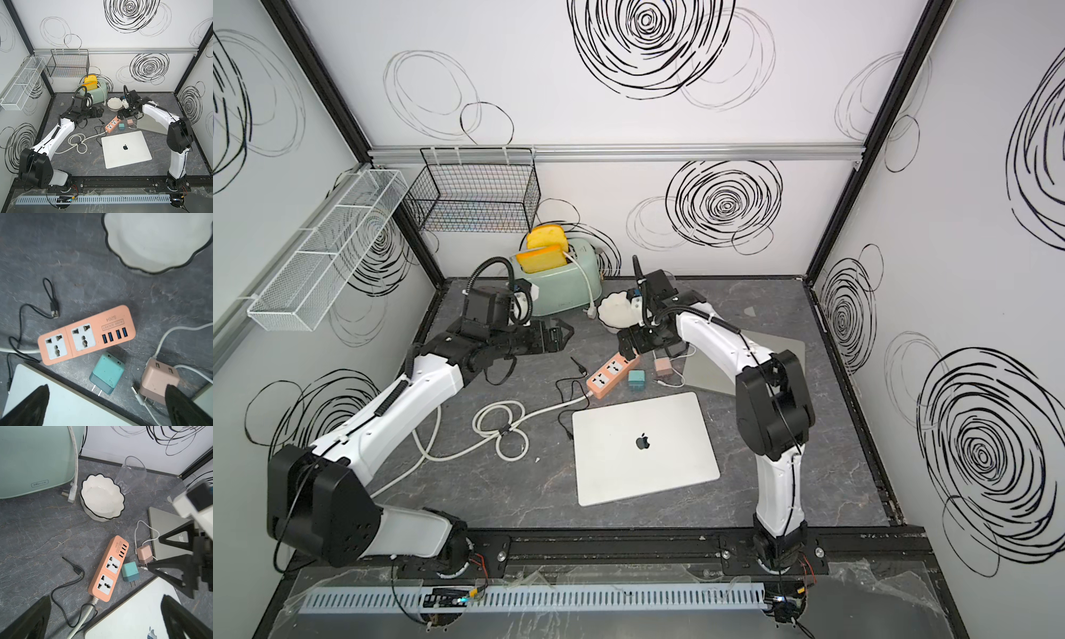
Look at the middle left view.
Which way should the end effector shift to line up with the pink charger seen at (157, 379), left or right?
Right, that's it.
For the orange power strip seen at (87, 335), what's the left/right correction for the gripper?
Probably 3.2 cm to the left.
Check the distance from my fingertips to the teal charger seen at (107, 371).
Distance is 9.3 cm.
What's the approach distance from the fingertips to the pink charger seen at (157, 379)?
5.4 cm along the approach axis.
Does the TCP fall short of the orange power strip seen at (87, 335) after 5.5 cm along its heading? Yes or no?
yes
